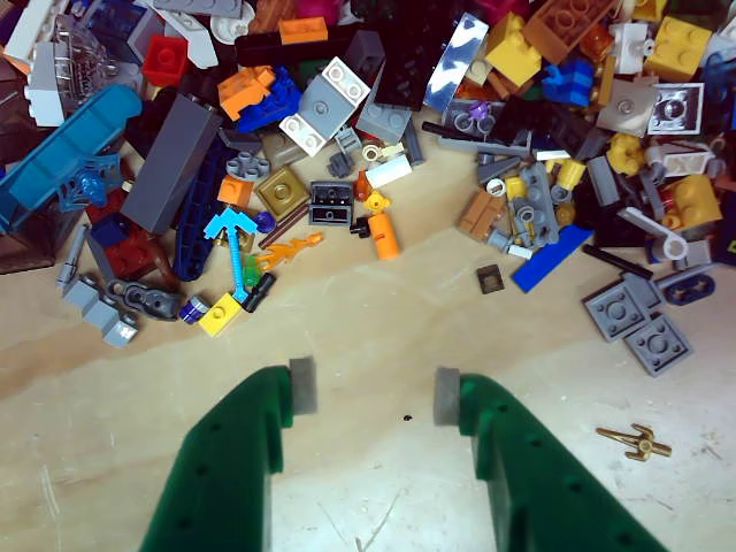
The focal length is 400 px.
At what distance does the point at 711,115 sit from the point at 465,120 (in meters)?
0.096

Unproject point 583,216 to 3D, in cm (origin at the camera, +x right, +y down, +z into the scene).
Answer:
(8.9, -2.6, 16.3)

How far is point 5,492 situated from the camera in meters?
0.187

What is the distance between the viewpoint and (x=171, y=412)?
7.09 inches

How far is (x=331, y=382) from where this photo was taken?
17.4 centimetres

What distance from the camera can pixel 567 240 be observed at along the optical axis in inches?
6.45

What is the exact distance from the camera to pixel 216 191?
17.1cm

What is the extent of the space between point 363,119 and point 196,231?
85 millimetres

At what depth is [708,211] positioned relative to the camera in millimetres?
154

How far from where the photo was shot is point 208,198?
169 millimetres

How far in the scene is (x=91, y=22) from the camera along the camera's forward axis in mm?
166

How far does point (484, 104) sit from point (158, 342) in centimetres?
17.6

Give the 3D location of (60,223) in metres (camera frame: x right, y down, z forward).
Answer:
(-0.140, -0.026, 0.183)

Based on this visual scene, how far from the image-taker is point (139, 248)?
17.4 cm

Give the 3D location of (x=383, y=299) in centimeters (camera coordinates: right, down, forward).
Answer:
(0.8, 0.8, 17.4)

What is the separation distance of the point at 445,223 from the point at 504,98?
0.182ft

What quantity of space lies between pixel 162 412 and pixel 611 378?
19.3 cm

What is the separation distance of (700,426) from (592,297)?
66 mm
